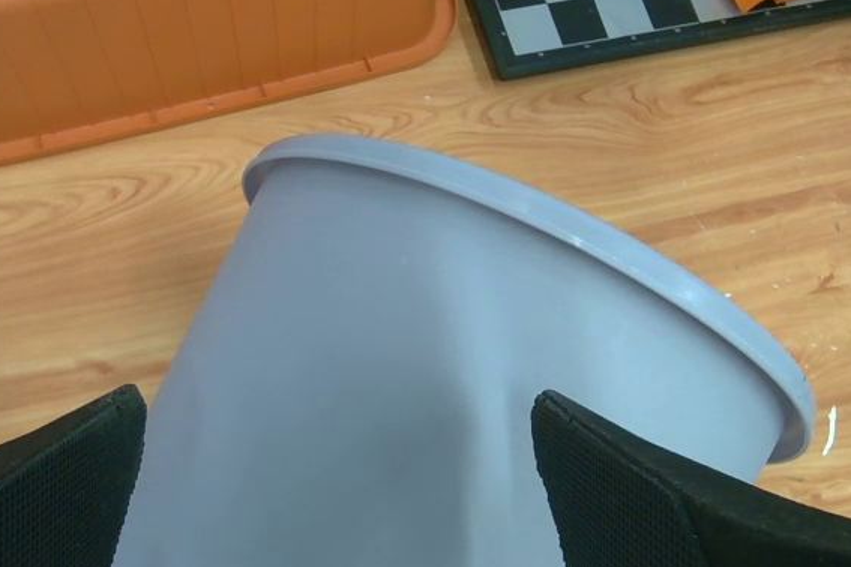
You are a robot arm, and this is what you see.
the orange tub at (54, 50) ahead of fingertips along the gripper's pointing direction (cm): 27
L/R offset from the fingertips to the orange tub (cm; positive means right): -17
the grey bin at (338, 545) observed depth (cm): 17
